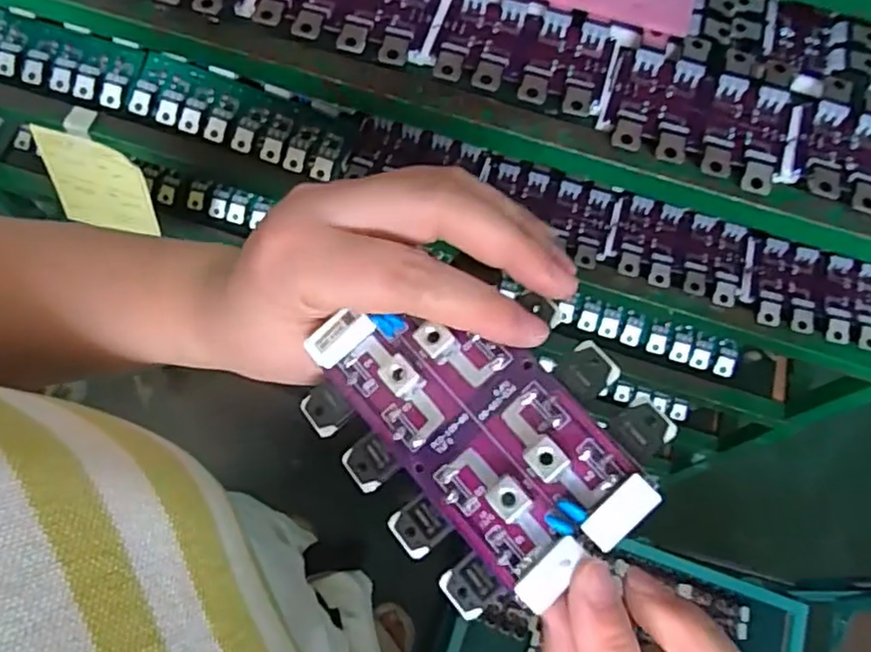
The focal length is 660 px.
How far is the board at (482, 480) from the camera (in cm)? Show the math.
Endpoints: (328, 319), (571, 581)
Real size ≈ 11.3 cm
Apparent size = sqrt((571 - 328)^2 + (581 - 319)^2) = 357 px
Distance from the camera = focal length * real size / apparent size = 660 * 11.3 / 357 = 20.9 cm
